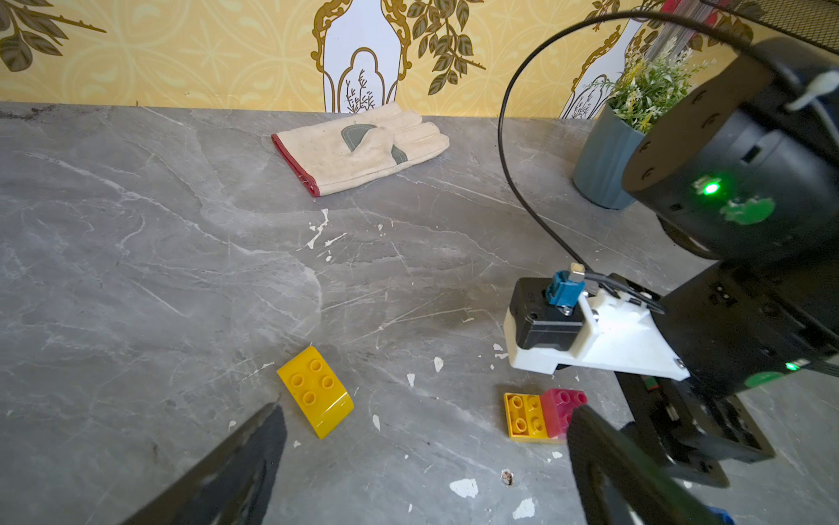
Using a depth slice that isolates whichever of the yellow oblong studded plastic brick located at [319, 392] and the red cuff located at [307, 179] is nearer, would the slice exclude the red cuff located at [307, 179]?
yes

To come at the red cuff located at [307, 179] from its side facing away from the gripper, should you approach it from its left or right, in the camera's view?
left

